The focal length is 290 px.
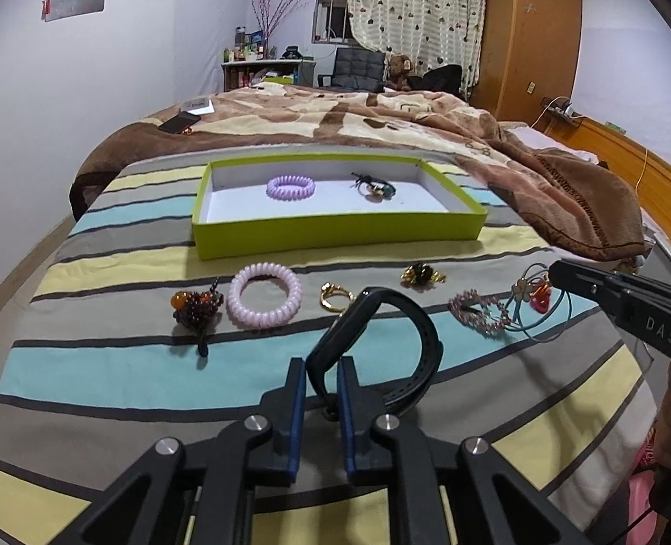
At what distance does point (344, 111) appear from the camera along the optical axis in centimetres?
97.3

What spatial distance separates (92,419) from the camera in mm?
106

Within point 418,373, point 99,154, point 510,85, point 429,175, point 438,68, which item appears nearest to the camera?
point 418,373

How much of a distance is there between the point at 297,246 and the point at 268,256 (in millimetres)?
25

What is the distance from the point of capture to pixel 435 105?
4.002ft

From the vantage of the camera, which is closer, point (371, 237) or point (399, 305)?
point (399, 305)

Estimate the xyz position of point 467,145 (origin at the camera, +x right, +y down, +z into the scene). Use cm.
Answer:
(48.4, -46.6, 92.0)

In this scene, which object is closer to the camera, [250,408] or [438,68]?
[250,408]

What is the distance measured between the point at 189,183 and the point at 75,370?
26.7cm

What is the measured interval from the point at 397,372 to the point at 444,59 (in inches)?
112.27

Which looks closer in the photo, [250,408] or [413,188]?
[250,408]

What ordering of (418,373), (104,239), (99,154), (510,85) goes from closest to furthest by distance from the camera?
(418,373), (104,239), (99,154), (510,85)

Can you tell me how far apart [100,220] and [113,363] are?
0.690ft

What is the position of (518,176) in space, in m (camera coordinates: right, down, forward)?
(0.553, -0.296, 0.723)

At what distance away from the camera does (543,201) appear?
24.04 inches

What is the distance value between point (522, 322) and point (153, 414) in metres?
0.269

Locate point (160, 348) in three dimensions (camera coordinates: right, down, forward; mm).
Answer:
(-108, 46, 153)

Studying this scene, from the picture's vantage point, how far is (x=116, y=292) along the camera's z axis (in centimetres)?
18.0

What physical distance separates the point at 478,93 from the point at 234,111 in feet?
6.904

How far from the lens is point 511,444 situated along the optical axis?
0.410 feet

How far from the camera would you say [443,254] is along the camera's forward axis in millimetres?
260

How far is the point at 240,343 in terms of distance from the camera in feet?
0.543

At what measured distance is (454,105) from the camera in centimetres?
122.8
